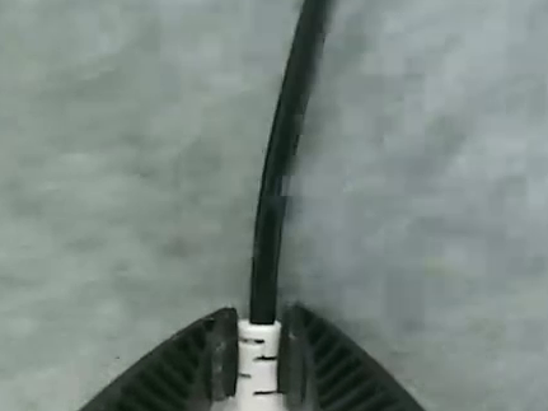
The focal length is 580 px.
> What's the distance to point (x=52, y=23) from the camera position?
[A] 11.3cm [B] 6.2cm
[A] 11.3cm
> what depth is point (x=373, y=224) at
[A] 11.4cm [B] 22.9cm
[A] 11.4cm
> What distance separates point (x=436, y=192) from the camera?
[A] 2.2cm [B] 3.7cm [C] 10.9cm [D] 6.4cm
[C] 10.9cm
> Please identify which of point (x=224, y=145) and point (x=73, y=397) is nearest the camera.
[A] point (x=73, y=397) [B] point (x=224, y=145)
[B] point (x=224, y=145)
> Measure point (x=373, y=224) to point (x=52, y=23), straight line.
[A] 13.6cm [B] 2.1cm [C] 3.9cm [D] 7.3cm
[D] 7.3cm
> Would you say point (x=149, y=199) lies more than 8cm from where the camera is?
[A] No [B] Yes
[B] Yes
